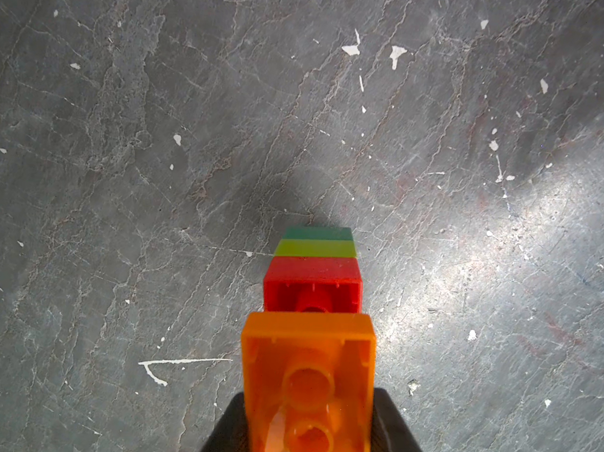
**What left/right and up/down correction puts the orange lego brick at pixel [308, 353] dead ahead of the jaws in mm? Use signs: + is left and up.**
(0, 29)

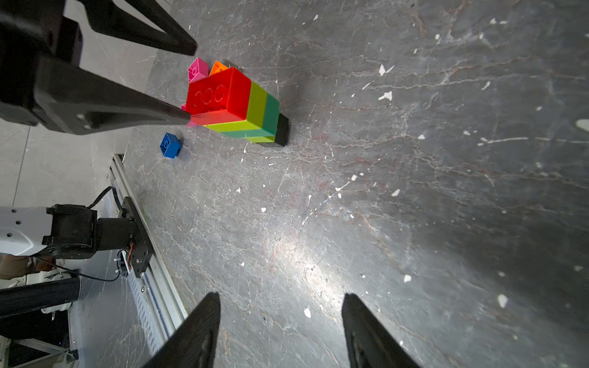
**What left/right and up/down correction puts the pink square plastic brick at pixel [199, 68] dead ahead of the jaws in mm? Use signs: + is left and up.**
(146, 96)

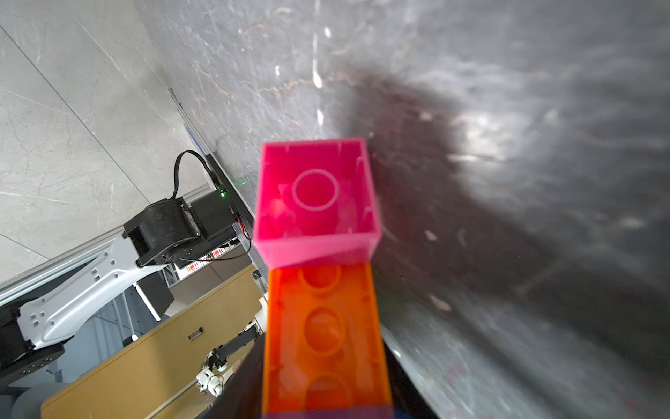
**What left/right and up/down correction puts the pink block dead ahead of the jaws in mm? Positive means left and up.**
(2, 56)

